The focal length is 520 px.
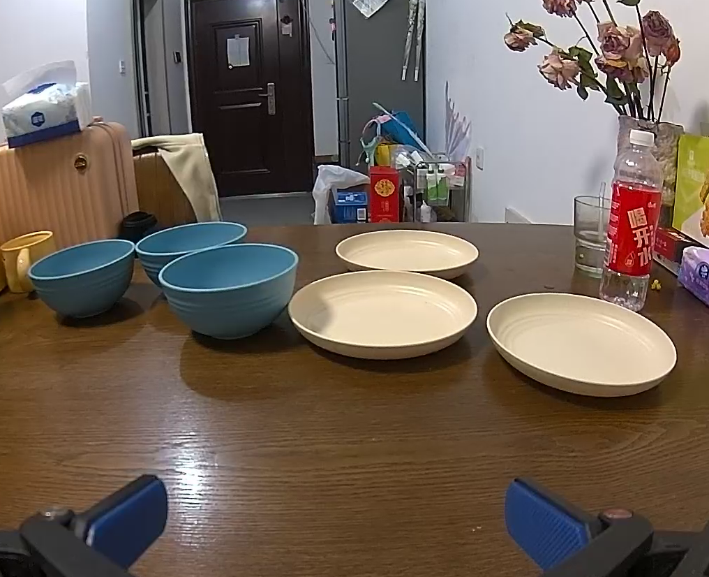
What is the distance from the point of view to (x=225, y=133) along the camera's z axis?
5.009m

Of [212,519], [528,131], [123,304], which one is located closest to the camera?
[212,519]

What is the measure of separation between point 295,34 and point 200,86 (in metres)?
1.075

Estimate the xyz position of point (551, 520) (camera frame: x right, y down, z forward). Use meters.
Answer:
(0.044, 0.049, 0.099)

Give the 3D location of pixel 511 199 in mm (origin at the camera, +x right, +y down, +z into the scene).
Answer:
(574, -336, 1832)

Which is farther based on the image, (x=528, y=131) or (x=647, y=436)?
(x=528, y=131)

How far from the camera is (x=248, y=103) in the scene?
4926 mm

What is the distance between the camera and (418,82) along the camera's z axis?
3.256 m

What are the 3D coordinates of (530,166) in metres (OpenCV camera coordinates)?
(0.581, -0.415, 1.627)

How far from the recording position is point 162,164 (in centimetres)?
106.8

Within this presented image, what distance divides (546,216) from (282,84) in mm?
4040

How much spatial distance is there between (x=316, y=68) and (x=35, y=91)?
453.7 centimetres

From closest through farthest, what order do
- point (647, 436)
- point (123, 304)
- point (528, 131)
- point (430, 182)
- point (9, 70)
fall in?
point (647, 436) < point (123, 304) < point (528, 131) < point (430, 182) < point (9, 70)

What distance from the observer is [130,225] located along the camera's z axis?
83.0 centimetres

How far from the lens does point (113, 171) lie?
829 millimetres

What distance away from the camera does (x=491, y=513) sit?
12.03 inches

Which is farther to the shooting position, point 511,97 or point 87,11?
point 87,11

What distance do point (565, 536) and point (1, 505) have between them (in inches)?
15.27

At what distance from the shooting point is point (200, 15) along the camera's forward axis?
4.552 meters

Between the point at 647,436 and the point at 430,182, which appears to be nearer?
the point at 647,436

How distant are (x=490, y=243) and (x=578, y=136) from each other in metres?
0.643

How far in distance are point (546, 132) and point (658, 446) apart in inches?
52.14

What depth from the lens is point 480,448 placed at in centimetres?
36.8
